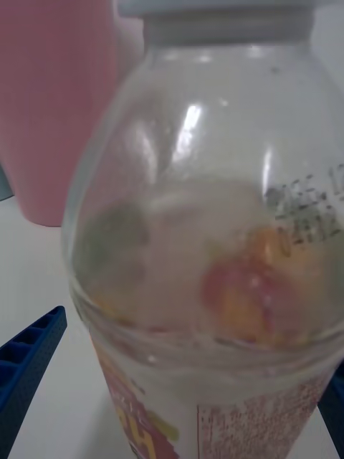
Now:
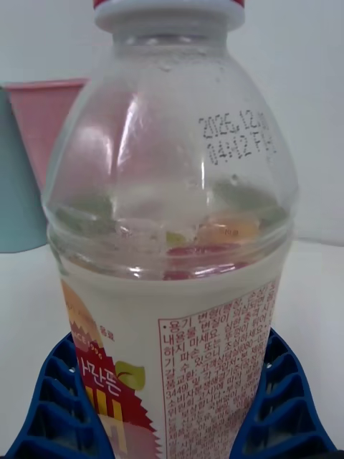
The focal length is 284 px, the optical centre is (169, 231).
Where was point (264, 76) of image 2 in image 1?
out of view
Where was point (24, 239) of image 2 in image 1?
out of view
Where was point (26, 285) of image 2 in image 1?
out of view
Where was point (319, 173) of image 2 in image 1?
[305, 107]
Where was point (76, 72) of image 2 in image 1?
out of view
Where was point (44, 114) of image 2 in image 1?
out of view
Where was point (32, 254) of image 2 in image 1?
out of view
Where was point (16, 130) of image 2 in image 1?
out of view
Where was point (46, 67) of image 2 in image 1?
out of view
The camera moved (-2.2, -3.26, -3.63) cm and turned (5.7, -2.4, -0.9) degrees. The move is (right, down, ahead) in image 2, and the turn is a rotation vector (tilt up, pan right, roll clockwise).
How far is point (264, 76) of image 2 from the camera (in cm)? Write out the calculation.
Same point in image 1: out of view, so can't triangulate
Depth: about 33.4 cm
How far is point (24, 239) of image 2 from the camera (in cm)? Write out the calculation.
Same point in image 1: out of view, so can't triangulate
Depth: about 41.6 cm
